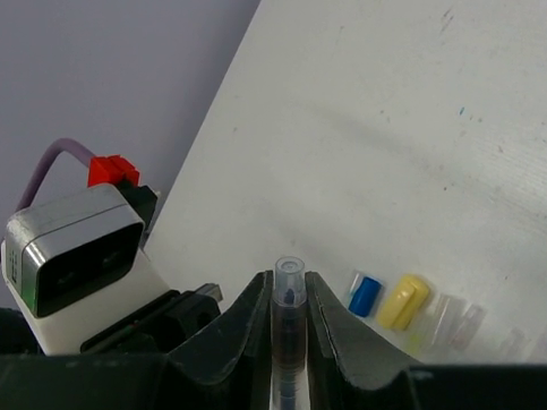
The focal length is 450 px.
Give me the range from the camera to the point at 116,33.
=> around 22.2 in
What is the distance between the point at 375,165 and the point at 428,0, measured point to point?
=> around 6.2 in
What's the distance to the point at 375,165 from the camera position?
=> around 15.6 in
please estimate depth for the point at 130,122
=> around 24.7 in
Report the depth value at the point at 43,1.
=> around 20.0 in
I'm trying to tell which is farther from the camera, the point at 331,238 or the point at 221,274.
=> the point at 221,274
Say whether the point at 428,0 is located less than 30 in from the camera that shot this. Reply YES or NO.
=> YES
